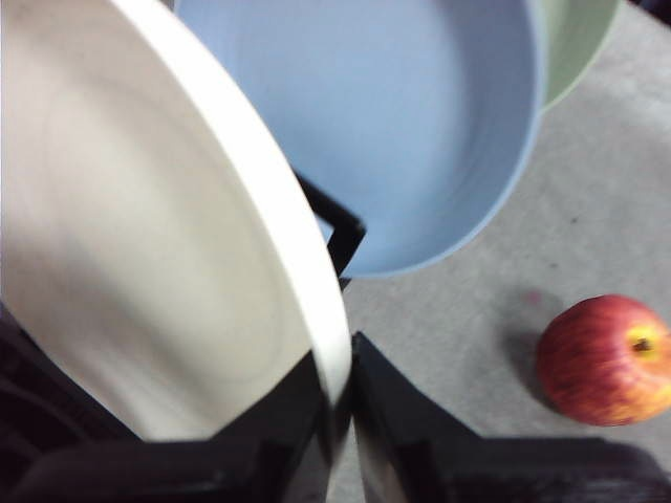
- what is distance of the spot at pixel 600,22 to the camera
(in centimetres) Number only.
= 29.5
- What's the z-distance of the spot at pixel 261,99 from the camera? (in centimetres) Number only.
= 27.0
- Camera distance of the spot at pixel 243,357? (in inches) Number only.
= 5.8
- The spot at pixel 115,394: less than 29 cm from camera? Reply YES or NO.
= YES
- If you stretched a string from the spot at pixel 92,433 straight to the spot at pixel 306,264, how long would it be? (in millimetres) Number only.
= 149
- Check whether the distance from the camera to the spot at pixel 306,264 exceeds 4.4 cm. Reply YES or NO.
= YES
